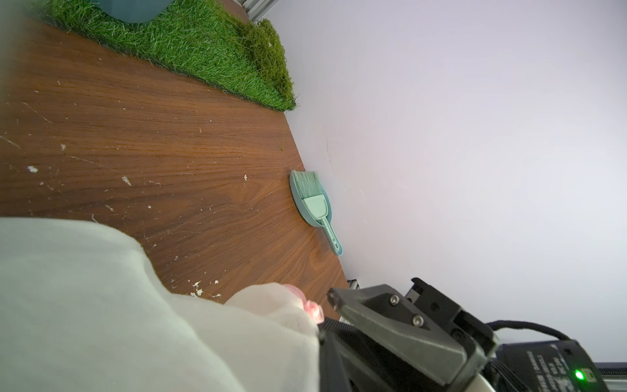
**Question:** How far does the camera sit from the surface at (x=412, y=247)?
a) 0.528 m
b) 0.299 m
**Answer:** a)

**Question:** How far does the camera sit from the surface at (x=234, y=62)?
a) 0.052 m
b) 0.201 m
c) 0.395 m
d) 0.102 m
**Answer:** c)

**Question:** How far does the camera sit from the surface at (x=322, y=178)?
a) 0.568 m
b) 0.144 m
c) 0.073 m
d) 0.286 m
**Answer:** a)

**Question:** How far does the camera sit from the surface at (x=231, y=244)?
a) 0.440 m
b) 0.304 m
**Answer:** b)

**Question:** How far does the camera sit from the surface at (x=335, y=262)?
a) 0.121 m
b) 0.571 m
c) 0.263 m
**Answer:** b)

